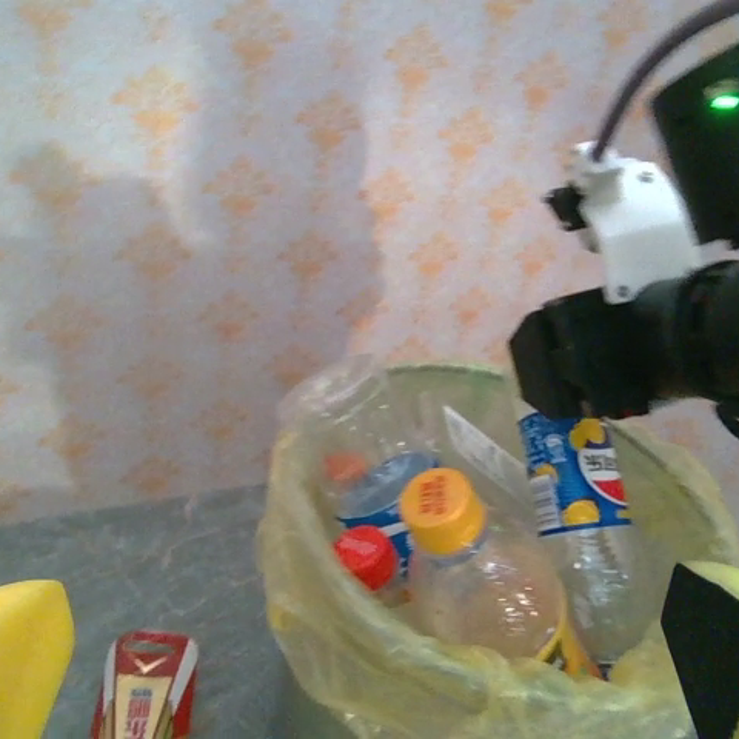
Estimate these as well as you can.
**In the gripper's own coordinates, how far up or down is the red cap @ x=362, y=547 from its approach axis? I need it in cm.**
In the gripper's frame, the vertical correction needed to align with the red cap @ x=362, y=547 is 13.0 centimetres down.

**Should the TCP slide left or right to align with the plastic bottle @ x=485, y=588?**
The plastic bottle @ x=485, y=588? right.

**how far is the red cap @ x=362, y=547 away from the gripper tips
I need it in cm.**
About 20.2 centimetres straight-line.

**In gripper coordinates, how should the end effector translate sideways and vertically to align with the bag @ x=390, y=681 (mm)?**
The alignment correction needed for the bag @ x=390, y=681 in the gripper's frame is 12 millimetres to the right and 168 millimetres down.

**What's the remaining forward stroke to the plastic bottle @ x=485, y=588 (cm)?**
Around 12.0 centimetres to go.

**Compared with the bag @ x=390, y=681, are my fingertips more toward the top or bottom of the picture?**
The fingertips are closer to the top edge than the bag @ x=390, y=681.

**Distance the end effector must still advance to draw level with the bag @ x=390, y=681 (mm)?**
111 millimetres.

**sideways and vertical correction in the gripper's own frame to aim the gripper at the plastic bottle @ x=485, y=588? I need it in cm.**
Shift 5.1 centimetres to the right and 12.1 centimetres down.

